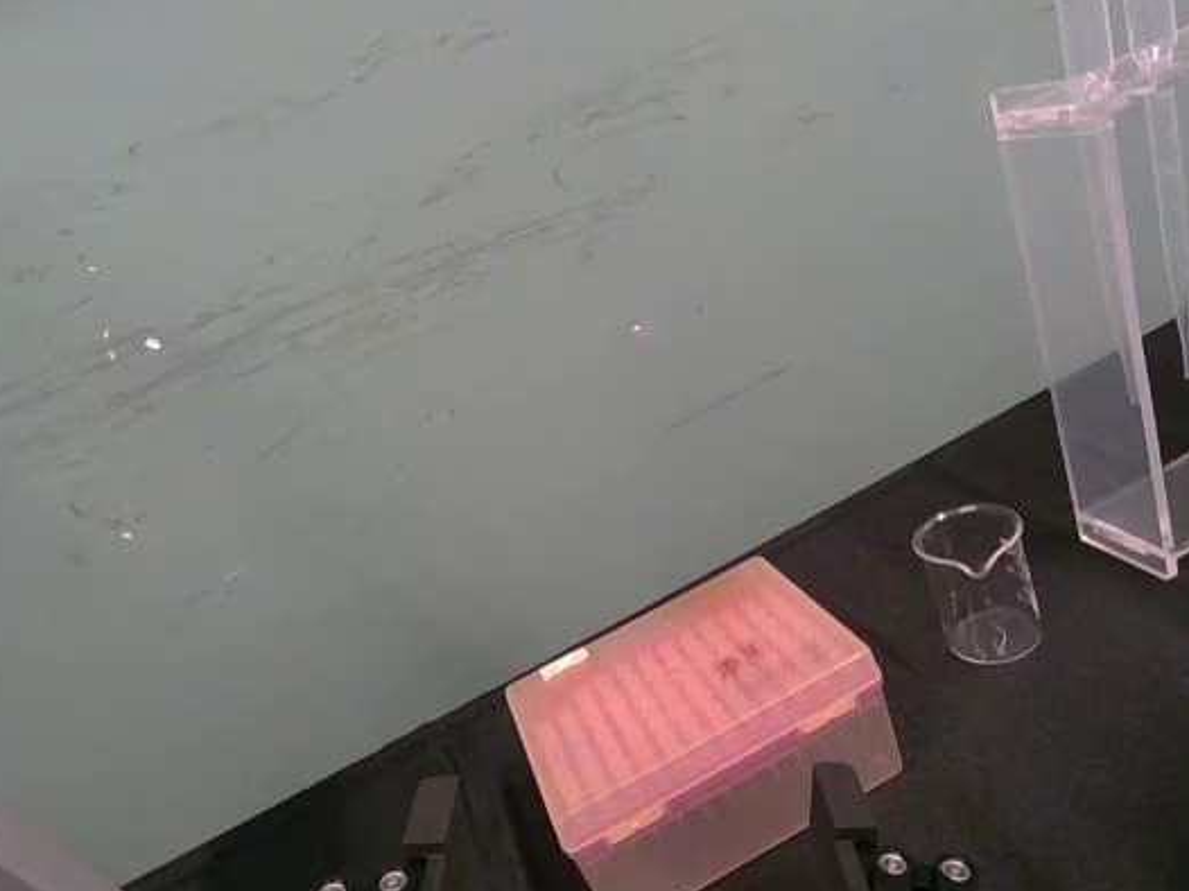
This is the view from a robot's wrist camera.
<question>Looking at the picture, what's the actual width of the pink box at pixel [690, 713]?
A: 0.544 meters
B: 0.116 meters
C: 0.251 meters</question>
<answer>B</answer>
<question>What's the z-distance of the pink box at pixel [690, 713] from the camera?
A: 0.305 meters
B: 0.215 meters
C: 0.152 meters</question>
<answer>A</answer>
